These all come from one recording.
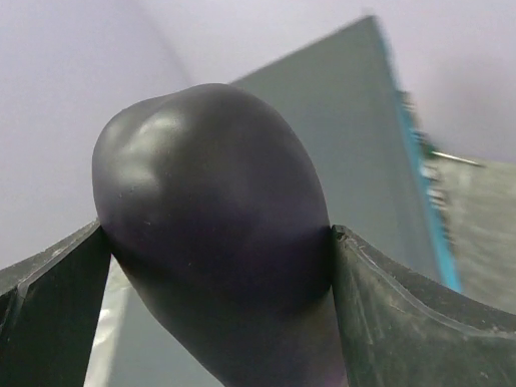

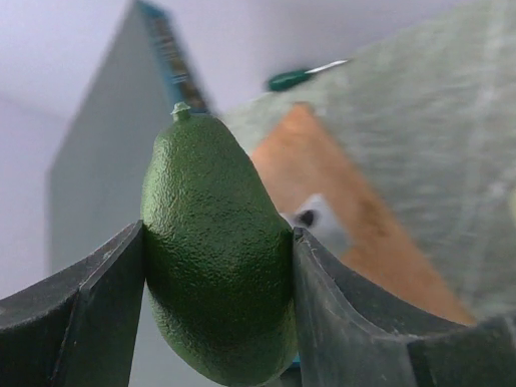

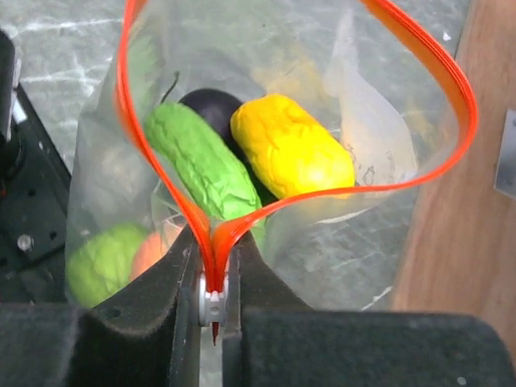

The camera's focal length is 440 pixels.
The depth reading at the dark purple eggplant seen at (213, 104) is 287 millimeters.
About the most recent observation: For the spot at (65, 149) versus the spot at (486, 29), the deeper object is the spot at (486, 29).
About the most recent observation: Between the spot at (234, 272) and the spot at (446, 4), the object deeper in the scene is the spot at (446, 4).
